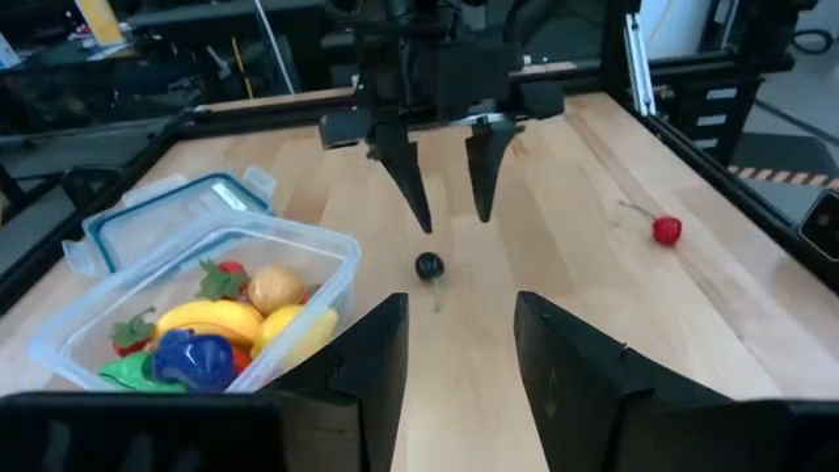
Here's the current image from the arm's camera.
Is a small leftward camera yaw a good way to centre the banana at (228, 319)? yes
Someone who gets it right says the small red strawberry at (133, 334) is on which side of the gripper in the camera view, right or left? left
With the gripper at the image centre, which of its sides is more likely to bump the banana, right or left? left
